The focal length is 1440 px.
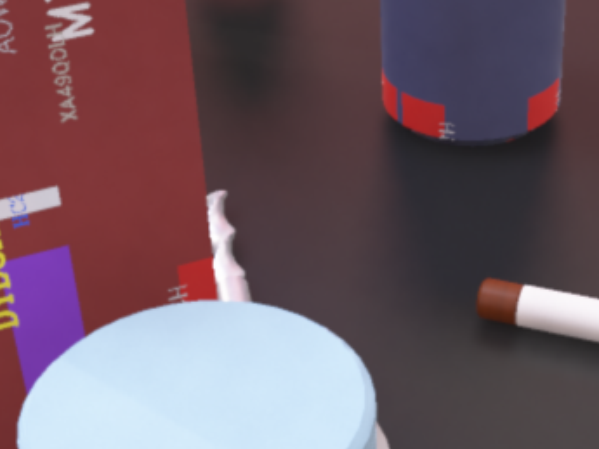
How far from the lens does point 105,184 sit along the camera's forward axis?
335 millimetres

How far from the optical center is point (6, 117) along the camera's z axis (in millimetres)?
318

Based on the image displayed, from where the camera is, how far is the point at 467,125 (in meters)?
0.535

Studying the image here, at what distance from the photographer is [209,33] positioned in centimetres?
63.8

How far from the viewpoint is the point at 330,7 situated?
2.147ft

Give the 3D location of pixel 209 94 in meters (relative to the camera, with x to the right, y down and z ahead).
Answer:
(-0.037, -0.053, 0.592)

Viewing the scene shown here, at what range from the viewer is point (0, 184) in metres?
0.325

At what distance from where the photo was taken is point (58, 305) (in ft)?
1.140

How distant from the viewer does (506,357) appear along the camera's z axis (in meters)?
0.440

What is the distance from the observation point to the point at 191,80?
0.330 metres

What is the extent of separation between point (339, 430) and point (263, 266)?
219mm

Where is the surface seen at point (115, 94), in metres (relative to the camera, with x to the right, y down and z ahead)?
(-0.041, -0.029, 0.325)

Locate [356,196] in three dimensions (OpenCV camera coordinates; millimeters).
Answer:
(21, -10, 521)
